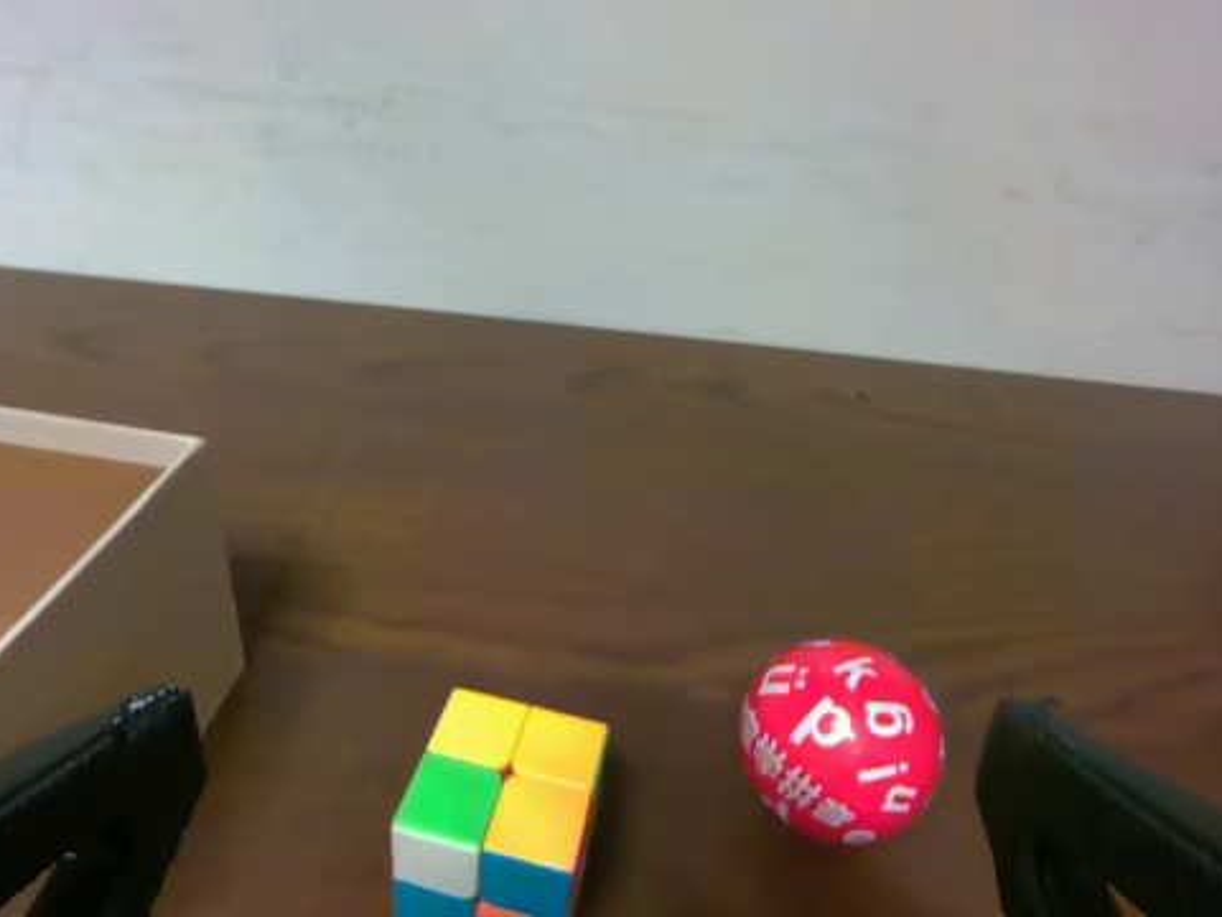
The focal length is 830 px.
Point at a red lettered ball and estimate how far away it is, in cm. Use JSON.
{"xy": [843, 742], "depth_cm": 24.1}
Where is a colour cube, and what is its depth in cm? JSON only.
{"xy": [492, 824], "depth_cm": 21.3}
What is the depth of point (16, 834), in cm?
6.8
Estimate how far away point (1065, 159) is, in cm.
54.0
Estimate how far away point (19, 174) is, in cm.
57.7
